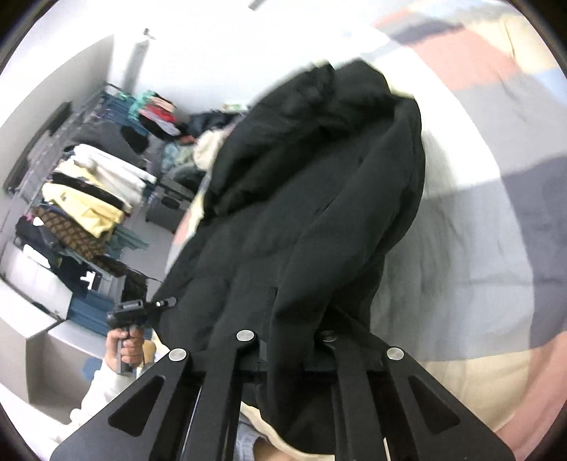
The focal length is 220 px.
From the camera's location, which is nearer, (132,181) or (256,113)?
(256,113)

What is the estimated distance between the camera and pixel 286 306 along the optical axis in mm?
77

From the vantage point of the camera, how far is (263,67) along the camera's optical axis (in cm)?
148.8

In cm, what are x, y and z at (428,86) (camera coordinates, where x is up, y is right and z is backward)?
(26.2, 25.1, -24.4)

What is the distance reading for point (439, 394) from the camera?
4.1 centimetres

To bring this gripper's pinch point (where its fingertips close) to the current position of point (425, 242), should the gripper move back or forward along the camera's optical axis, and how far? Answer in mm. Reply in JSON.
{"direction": "forward", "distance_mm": 51}

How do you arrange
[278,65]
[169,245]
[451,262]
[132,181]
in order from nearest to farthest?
[451,262] → [132,181] → [278,65] → [169,245]

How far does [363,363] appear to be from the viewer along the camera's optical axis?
0.203 ft

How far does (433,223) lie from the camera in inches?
7.14

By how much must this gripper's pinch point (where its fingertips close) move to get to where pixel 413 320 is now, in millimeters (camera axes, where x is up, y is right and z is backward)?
(-36, 114, -29)

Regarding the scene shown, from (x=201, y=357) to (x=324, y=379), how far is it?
4.8cm

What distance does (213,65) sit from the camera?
4.836 feet

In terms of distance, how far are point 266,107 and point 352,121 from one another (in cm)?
14.4

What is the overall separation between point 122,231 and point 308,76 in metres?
1.895

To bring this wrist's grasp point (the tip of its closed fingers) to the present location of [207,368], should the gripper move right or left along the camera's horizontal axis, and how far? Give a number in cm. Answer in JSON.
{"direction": "left", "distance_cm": 2.8}

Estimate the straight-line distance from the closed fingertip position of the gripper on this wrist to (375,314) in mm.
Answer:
112

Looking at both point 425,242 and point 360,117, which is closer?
point 425,242

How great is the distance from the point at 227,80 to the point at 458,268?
2233mm

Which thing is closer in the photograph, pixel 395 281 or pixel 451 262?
pixel 451 262

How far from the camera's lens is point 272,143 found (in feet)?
1.038

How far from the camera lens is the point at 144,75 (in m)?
1.503

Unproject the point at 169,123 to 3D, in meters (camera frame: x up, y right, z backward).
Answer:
(1.070, -1.058, -1.638)

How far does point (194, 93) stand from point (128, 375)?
2378mm

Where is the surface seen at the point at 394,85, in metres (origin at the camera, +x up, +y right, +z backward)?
(0.299, 0.220, -0.310)

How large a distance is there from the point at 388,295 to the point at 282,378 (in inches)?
6.07

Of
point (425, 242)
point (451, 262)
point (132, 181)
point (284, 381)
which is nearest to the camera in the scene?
point (284, 381)

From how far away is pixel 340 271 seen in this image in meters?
0.084
